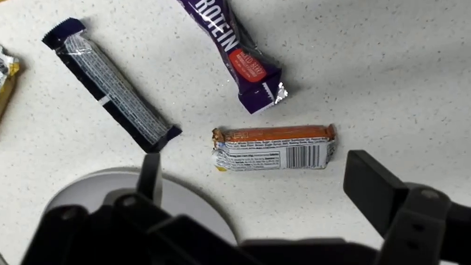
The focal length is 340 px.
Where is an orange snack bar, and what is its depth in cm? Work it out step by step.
Pixel: (275, 148)
Edge pixels: (212, 150), (334, 146)
Size in pixels = √((334 - 212)² + (150 - 146)²) = 122 px
True size ≈ 12.2 cm
Depth = focal length × true size / size in pixels = 340 × 12.2 / 122 = 34.0 cm
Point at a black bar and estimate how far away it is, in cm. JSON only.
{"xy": [115, 88], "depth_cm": 33.6}
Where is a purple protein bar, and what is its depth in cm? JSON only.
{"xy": [223, 32], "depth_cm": 28.7}
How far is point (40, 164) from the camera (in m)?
0.42
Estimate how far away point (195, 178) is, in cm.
39.9
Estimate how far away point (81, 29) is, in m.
0.32
